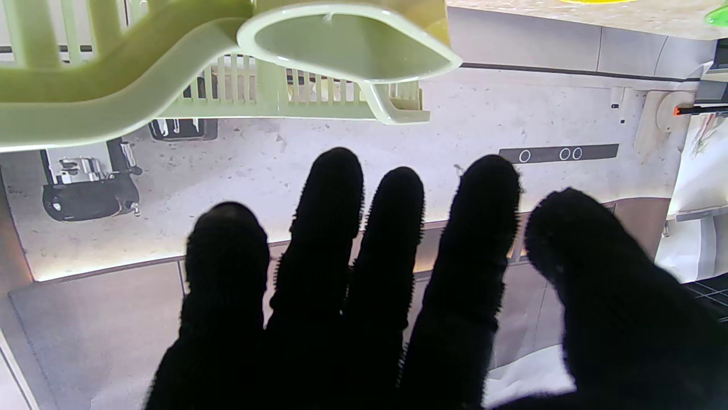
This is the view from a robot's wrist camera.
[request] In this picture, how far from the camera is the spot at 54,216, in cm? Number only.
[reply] 43.2
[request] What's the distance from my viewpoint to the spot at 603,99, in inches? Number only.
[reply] 30.2
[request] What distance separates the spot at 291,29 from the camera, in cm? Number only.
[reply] 16.0
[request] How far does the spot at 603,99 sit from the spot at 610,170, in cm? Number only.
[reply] 20.1
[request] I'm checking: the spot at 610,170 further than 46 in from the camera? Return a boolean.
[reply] False
